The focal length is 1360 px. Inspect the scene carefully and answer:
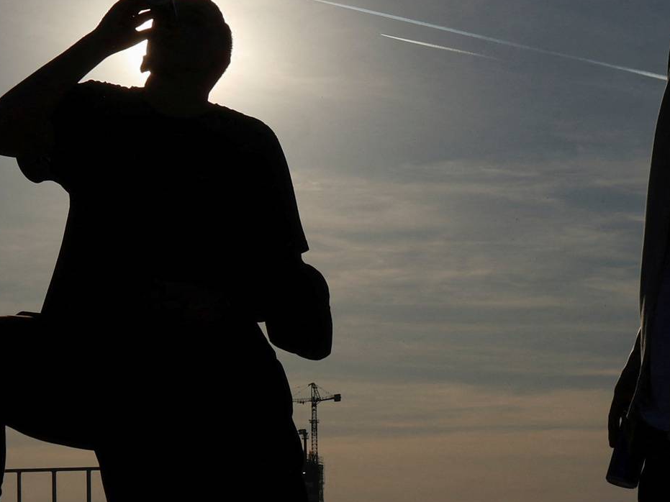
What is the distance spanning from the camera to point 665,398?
8.84 ft

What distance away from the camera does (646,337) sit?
110 inches

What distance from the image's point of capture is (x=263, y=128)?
3263 millimetres

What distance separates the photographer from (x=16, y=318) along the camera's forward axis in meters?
2.92

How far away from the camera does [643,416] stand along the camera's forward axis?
2.75 m

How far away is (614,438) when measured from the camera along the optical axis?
3.00 metres

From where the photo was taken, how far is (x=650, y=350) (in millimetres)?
2754
